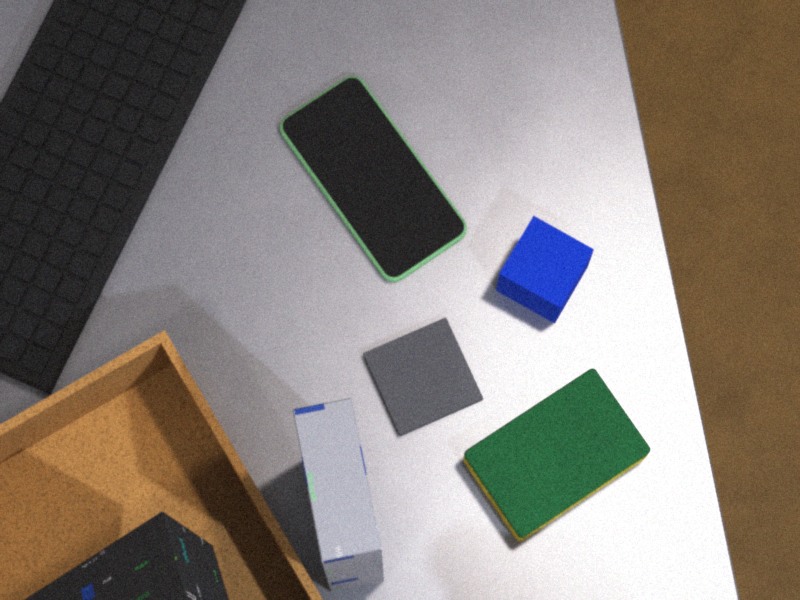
Let me check the distance from the box seen at (339, 494) to the cube seen at (544, 269). (in m)
Answer: roughly 0.27 meters
I'm trying to tell which is farther from the camera, the point at (719, 479) or the cube seen at (544, 269).
Answer: That would be the point at (719, 479).
which is nearer, the point at (287, 112) or the box seen at (339, 494)
Answer: The nearer one is the box seen at (339, 494).
